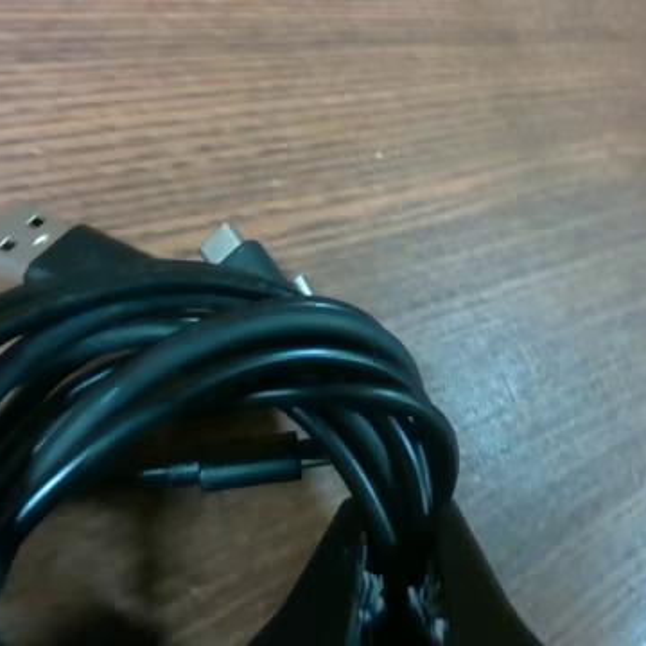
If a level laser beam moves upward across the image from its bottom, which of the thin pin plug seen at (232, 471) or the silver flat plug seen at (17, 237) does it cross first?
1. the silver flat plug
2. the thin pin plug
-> 2. the thin pin plug
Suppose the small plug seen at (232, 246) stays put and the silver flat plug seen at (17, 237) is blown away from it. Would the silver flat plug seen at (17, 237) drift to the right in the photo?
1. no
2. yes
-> 1. no
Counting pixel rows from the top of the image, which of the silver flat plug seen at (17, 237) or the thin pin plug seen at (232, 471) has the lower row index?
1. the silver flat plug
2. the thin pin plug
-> 1. the silver flat plug
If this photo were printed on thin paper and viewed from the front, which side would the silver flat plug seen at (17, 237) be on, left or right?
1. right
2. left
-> 2. left
